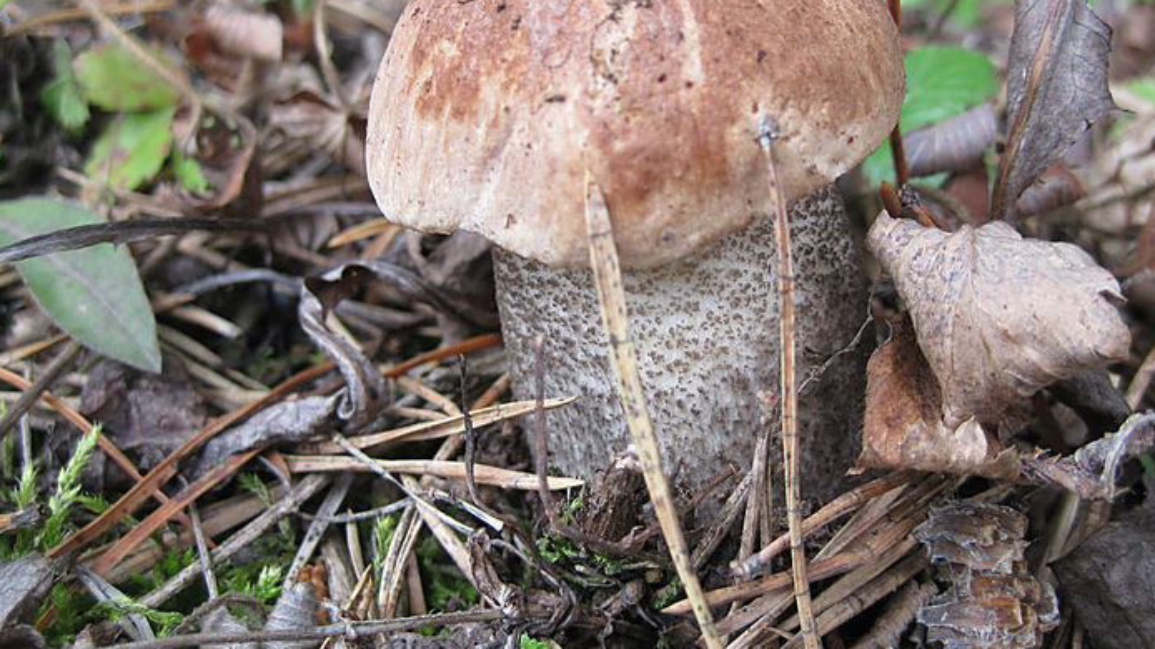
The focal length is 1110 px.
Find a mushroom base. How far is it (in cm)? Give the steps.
Pixel: (701, 350)
Edge pixels: (511, 366), (864, 343)
Span in pixels = √((864 - 511)² + (366 - 343)²) = 354 px
Actual span ≈ 3.8 cm
Depth = focal length × actual span / span in pixels = 1110 × 3.8 / 354 = 11.9 cm
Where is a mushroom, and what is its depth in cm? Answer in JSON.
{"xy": [661, 167], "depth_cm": 9.7}
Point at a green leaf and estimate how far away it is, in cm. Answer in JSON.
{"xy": [79, 280], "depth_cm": 13.6}
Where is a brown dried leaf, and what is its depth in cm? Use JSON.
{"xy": [1052, 72], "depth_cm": 11.7}
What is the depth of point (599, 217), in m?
0.097
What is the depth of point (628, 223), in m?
0.098
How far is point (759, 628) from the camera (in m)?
0.112
